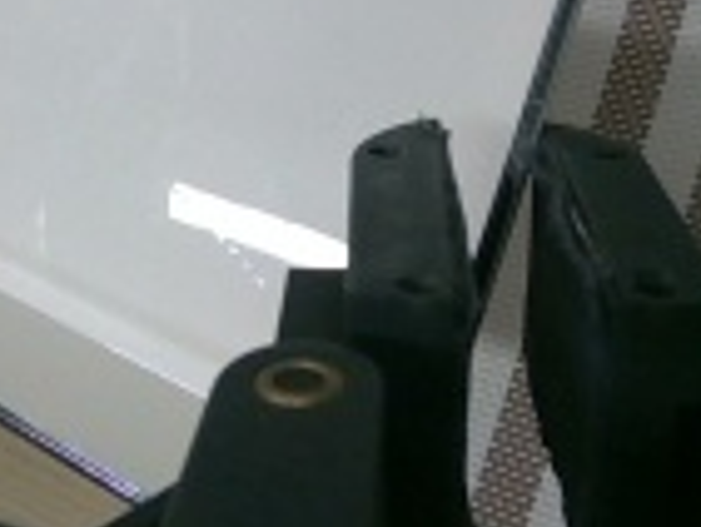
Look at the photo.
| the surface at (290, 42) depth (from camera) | 0.148 m |
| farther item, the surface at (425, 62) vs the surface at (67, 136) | the surface at (67, 136) |
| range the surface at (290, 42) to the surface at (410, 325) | 0.081 m |
